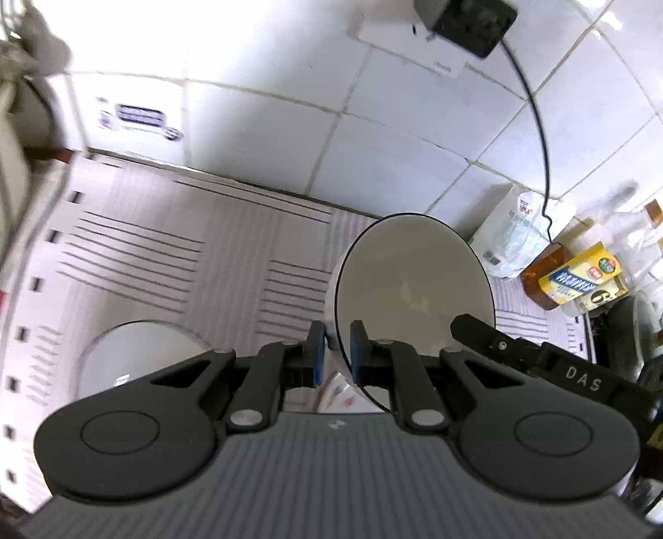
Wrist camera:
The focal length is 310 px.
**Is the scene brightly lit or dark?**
The scene is brightly lit, with glare on the wall tiles.

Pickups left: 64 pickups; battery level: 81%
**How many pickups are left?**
64 pickups

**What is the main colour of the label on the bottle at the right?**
The label is mainly yellow.

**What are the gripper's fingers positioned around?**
They are at the rim of a tilted, pale round dish with a dark edge.

**depth from camera for the striped counter mat located at x=165, y=248
(in centimeters) Just the number.**
27.6

